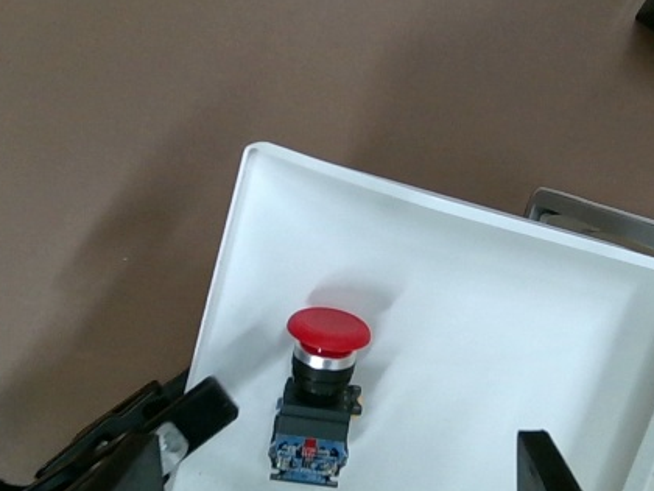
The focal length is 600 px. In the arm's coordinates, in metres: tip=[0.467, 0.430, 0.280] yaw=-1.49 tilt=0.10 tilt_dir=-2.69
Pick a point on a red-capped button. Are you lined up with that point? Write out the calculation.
Red-capped button: pixel (329, 331)
Going straight down, the gripper lands at: (343, 294)
Gap right in the picture: about -0.007 m
Gap up in the picture: about -0.009 m
Picture right, in the arm's axes = (cos(yaw), sin(yaw)) = (cos(-1.49), sin(-1.49)) = (0.081, -0.997)
Picture up, in the arm's axes = (-sin(yaw), cos(yaw)) = (0.997, 0.081)
Move = gap right * picture right + gap up * picture up = -0.007 * (0.081, -0.997) + (-0.009) * (0.997, 0.081) = (-0.010, 0.006) m
New position = tip + move = (0.467, 0.430) + (-0.010, 0.006) = (0.457, 0.436) m
Length of the move = sqrt((-0.010)^2 + 0.006^2) = 0.012 m
Lined up (within 0.02 m)? 0.012 < 0.02, so yes
